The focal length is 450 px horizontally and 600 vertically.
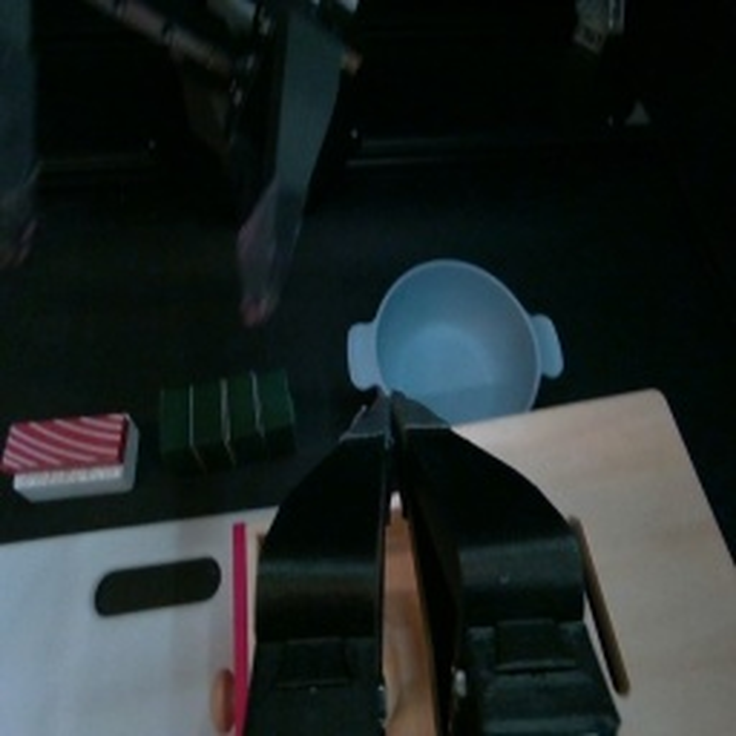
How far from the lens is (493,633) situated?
70mm

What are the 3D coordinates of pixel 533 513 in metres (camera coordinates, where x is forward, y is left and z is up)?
(0.078, -0.029, -0.019)

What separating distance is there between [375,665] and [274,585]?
0.059 ft

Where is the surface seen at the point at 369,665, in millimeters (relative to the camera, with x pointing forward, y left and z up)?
(68, -1, -34)

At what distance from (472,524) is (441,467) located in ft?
0.06

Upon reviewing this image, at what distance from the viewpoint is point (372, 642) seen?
0.07m

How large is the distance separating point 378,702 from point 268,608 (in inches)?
0.77

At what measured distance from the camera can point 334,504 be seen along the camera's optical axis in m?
0.08

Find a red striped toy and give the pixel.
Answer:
[64, 447]

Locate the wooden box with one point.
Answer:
[648,547]

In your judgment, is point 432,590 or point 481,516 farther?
point 432,590

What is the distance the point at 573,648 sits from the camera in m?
0.07

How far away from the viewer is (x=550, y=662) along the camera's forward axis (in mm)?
67

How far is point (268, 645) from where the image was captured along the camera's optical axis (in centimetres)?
7.1

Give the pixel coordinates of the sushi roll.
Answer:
[225, 418]

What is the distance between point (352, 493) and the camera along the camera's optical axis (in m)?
0.09

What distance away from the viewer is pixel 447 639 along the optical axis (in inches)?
3.95
